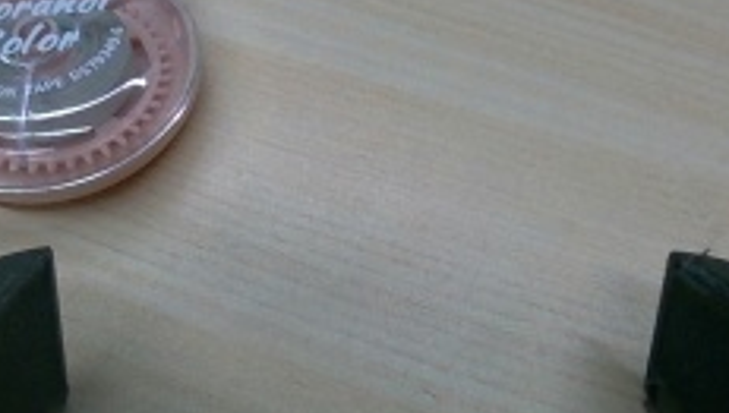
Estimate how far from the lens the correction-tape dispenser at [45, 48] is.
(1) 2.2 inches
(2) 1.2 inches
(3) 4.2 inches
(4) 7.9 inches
3
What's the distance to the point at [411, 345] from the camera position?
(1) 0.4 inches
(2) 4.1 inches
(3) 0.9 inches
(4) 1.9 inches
2
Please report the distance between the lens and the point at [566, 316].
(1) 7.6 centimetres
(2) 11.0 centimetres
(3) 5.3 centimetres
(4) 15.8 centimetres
2
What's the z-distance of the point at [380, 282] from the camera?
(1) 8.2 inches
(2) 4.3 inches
2
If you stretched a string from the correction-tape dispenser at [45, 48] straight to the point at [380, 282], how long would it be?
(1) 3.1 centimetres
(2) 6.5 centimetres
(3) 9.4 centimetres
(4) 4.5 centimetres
2
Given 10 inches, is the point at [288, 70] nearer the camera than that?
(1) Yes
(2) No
1
